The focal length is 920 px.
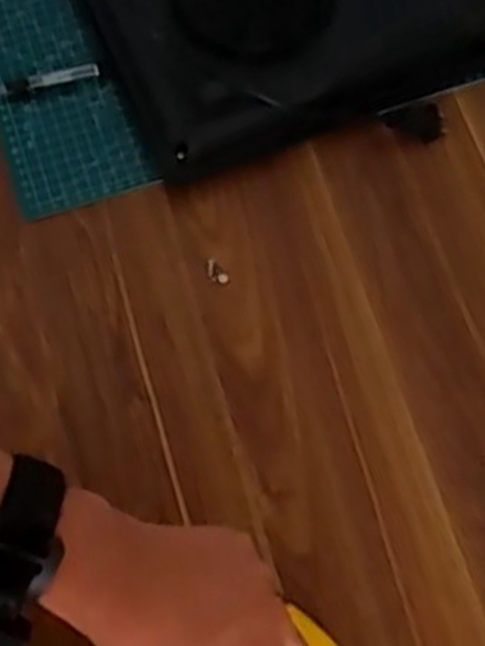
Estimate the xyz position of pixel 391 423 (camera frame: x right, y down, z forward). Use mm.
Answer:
(103, 69, 650)

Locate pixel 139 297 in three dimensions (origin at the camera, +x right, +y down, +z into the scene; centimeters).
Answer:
(-7.5, -1.9, 66.7)

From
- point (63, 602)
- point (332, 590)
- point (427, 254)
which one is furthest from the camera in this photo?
point (427, 254)

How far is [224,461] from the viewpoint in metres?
0.635

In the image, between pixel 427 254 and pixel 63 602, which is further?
pixel 427 254

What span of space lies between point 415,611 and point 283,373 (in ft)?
0.581

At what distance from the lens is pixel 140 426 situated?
0.646m

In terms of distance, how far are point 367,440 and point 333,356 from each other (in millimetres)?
62

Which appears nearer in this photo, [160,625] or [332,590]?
[160,625]

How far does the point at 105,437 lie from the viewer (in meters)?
0.644

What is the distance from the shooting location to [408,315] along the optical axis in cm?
67.0

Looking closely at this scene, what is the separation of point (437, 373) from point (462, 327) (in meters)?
0.040

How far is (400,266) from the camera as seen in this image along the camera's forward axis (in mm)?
679

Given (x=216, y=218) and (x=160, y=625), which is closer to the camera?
(x=160, y=625)

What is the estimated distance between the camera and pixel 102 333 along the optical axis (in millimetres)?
658

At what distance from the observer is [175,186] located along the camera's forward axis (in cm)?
68.6

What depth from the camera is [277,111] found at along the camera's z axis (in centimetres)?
67.9

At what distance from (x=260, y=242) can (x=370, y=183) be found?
9.6 cm

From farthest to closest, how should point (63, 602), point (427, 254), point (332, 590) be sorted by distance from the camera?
point (427, 254) → point (332, 590) → point (63, 602)

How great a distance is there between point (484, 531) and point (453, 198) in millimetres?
240

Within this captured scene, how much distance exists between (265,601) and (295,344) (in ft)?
0.820

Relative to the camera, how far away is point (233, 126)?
2.193 ft

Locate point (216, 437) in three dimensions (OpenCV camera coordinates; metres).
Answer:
(-0.018, 0.077, 0.640)
